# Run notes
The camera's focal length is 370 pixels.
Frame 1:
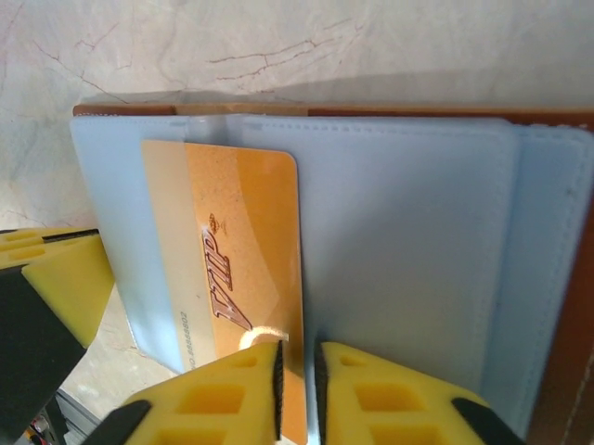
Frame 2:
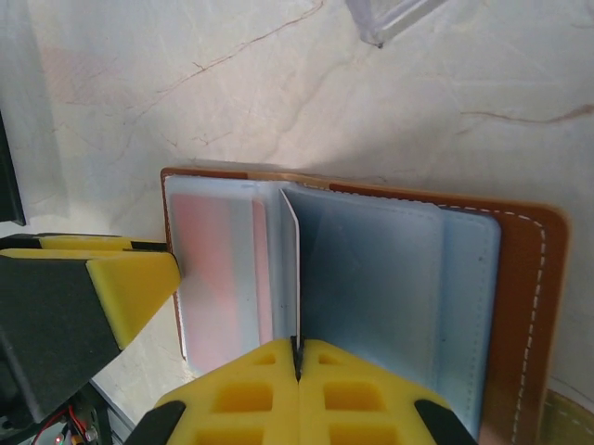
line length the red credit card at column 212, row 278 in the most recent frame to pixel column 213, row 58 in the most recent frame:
3.6 in
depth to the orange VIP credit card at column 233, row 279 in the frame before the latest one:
3.9 in
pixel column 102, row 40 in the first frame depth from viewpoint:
4.5 in
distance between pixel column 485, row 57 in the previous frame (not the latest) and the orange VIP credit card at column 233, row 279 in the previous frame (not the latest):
3.0 in
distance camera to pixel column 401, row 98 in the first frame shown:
2.8 in
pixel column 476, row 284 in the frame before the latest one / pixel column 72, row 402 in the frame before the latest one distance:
12.7 in
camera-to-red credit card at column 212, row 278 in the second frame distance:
6.3 in
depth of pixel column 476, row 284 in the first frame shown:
2.5 in
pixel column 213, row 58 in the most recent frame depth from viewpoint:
5.6 in
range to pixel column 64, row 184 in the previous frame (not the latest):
6.3 in
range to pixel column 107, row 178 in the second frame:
8.9 in
